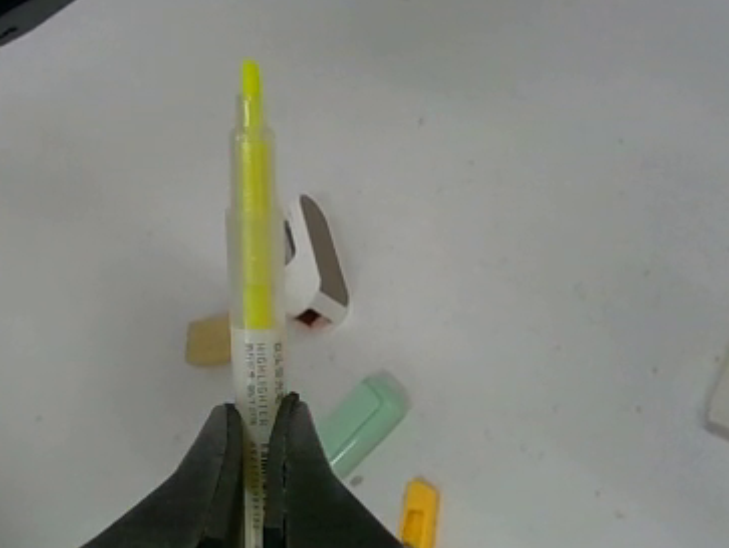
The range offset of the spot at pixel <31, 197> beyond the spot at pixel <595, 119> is 7.6in.
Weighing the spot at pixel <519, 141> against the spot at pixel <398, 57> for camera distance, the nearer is the spot at pixel <519, 141>.
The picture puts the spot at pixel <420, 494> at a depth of 12.3in.
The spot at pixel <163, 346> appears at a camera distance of 16.5in.
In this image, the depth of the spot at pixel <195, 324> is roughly 15.6in.
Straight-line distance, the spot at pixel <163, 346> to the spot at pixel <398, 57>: 7.6in.
